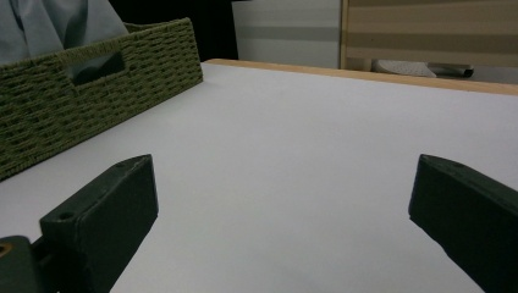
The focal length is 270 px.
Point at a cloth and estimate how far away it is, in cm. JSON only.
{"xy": [48, 27], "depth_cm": 32.7}
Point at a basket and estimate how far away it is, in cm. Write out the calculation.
Position in the image: (56, 111)
Opposite edges: (70, 49), (108, 128)
Span in pixels = sqrt((108 - 70)**2 + (128 - 49)**2) = 88 px
Real span ~ 11.6 cm
Depth = focal length * real span / span in pixels = 270 * 11.6 / 88 = 35.6 cm
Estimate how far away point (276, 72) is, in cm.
52.9
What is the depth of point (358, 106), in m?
0.364
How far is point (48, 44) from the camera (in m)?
0.329
